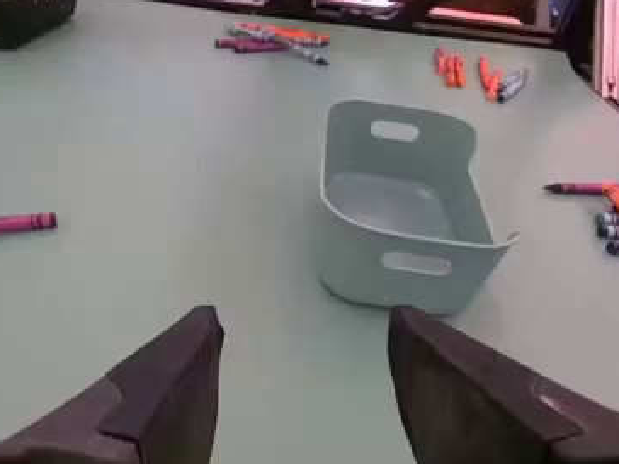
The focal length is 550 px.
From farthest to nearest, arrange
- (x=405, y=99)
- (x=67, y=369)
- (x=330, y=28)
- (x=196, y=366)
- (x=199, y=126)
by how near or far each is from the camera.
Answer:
(x=330, y=28), (x=405, y=99), (x=199, y=126), (x=67, y=369), (x=196, y=366)

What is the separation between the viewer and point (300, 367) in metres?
0.266

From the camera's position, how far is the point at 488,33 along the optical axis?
75.1 cm

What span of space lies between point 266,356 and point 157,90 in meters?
0.312

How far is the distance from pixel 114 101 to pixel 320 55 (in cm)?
25.7

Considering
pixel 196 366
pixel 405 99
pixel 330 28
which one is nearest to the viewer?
pixel 196 366

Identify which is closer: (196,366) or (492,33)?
(196,366)

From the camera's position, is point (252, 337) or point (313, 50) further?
point (313, 50)

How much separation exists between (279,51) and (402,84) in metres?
0.140

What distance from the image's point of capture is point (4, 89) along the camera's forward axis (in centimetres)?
44.6

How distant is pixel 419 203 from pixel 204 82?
0.802 feet

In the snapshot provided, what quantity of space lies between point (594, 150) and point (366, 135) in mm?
255

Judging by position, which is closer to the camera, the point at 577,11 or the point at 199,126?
the point at 199,126

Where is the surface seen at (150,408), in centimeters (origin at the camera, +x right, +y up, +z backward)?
(-1.9, -2.1, -6.4)

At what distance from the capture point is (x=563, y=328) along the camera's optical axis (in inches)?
12.82

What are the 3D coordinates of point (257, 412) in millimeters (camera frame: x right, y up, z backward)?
(-23, -79, -241)

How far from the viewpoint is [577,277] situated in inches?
14.47

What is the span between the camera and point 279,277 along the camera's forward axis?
1.036 ft

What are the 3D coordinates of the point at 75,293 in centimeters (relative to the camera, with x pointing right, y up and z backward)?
(-12.2, -3.2, -27.6)

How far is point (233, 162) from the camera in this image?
16.10 inches

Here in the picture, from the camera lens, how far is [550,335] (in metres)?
0.319

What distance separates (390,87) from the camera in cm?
57.9

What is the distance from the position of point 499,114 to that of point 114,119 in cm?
36.6
